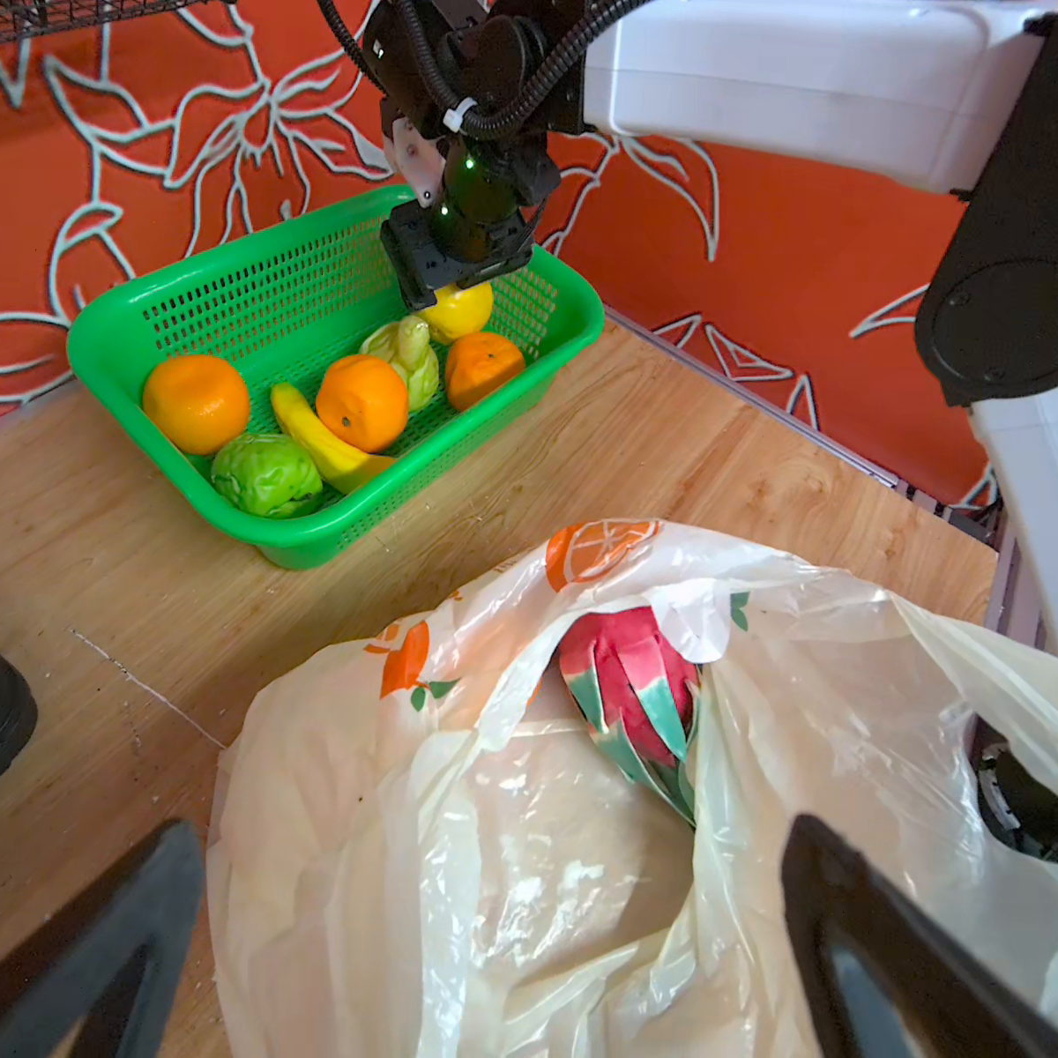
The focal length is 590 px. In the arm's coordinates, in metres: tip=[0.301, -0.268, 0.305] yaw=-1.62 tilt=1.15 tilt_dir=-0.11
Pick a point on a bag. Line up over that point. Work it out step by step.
Bag: pixel (607, 927)
Going straight down, the gripper lands at: (420, 974)
Error right in the image: about 0.105 m
Error up in the image: about 0.018 m
Image right, in the arm's axes = (cos(yaw), sin(yaw)) = (cos(-1.62), sin(-1.62)) = (-0.049, -0.999)
Image up, in the arm's axes = (-sin(yaw), cos(yaw)) = (0.999, -0.049)
Move = error right * image right + error up * image up = 0.105 * (-0.049, -0.999) + 0.018 * (0.999, -0.049) = (0.013, -0.106) m
Goal = tip + move = (0.301, -0.268) + (0.013, -0.106) = (0.314, -0.374) m
Length of the move = sqrt(0.013^2 + (-0.106)^2) = 0.107 m
Lined up before moving (within 0.02 m)? 0.107 >= 0.02, so no
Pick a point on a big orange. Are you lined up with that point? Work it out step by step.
Big orange: pixel (365, 394)
Going straight down, the gripper lands at: (420, 974)
Error right in the image: about -0.062 m
Error up in the image: about 0.331 m
Image right, in the arm's axes = (cos(yaw), sin(yaw)) = (cos(-1.62), sin(-1.62)) = (-0.049, -0.999)
Image up, in the arm's axes = (-sin(yaw), cos(yaw)) = (0.999, -0.049)
Move = error right * image right + error up * image up = -0.062 * (-0.049, -0.999) + 0.331 * (0.999, -0.049) = (0.334, 0.046) m
Goal = tip + move = (0.301, -0.268) + (0.334, 0.046) = (0.635, -0.222) m
Length of the move = sqrt(0.334^2 + 0.046^2) = 0.337 m
Lined up (within 0.02 m)? 0.337 >= 0.02, so no
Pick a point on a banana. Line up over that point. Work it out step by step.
Banana: pixel (347, 468)
Going straight down, the gripper lands at: (420, 974)
Error right in the image: about -0.072 m
Error up in the image: about 0.292 m
Image right, in the arm's axes = (cos(yaw), sin(yaw)) = (cos(-1.62), sin(-1.62)) = (-0.049, -0.999)
Image up, in the arm's axes = (-sin(yaw), cos(yaw)) = (0.999, -0.049)
Move = error right * image right + error up * image up = -0.072 * (-0.049, -0.999) + 0.292 * (0.999, -0.049) = (0.295, 0.058) m
Goal = tip + move = (0.301, -0.268) + (0.295, 0.058) = (0.596, -0.210) m
Length of the move = sqrt(0.295^2 + 0.058^2) = 0.301 m
Lined up before moving (within 0.02 m)? 0.301 >= 0.02, so no
